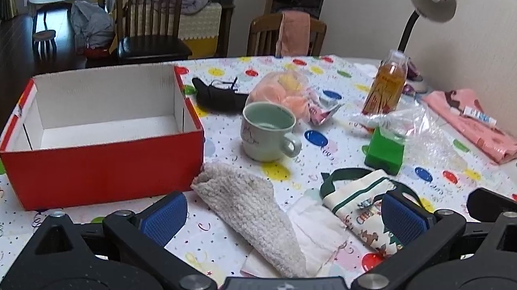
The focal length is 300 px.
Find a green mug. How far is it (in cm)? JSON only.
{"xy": [268, 131], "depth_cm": 45.0}
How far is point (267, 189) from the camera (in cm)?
37.3
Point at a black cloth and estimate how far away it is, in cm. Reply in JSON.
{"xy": [215, 94], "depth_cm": 58.4}
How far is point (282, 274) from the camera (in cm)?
31.4
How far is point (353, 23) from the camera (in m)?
1.320
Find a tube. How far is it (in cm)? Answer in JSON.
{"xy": [483, 117], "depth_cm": 82.2}
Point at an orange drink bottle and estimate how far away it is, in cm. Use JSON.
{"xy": [386, 82], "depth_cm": 58.9}
